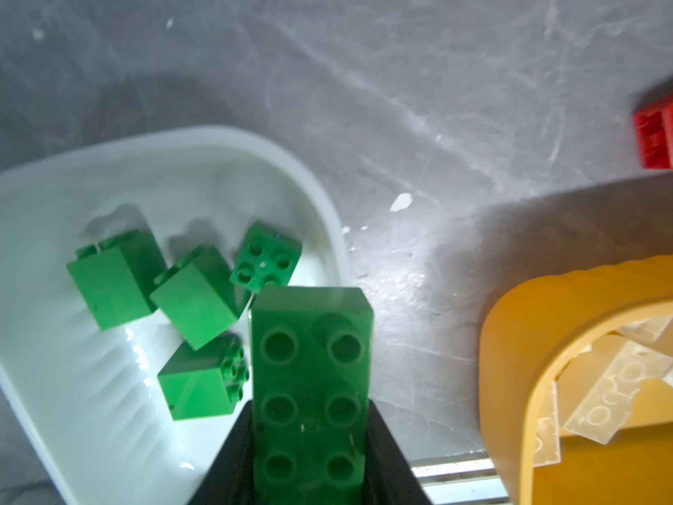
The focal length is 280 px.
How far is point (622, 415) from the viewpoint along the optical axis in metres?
0.190

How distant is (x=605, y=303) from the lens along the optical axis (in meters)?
0.141

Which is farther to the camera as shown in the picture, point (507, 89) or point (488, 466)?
point (488, 466)

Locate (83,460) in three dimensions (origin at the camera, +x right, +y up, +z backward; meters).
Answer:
(-0.139, -0.107, -0.144)

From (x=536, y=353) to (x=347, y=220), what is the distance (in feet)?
0.369

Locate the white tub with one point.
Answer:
[186,135]

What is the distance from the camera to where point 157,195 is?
158 mm

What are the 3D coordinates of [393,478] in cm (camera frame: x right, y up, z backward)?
(1.2, -4.6, -6.3)

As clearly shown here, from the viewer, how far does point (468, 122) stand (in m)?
0.162

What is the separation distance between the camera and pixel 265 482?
0.070m

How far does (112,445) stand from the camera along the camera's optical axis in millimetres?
161

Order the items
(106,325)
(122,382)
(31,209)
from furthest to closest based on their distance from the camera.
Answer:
(122,382) > (106,325) > (31,209)

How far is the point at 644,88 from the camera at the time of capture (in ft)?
0.536

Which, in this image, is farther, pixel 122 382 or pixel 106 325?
pixel 122 382

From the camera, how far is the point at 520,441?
0.140m

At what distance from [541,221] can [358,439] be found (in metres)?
0.171

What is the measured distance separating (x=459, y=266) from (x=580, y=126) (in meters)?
0.094

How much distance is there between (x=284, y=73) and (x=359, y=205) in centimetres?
7.8
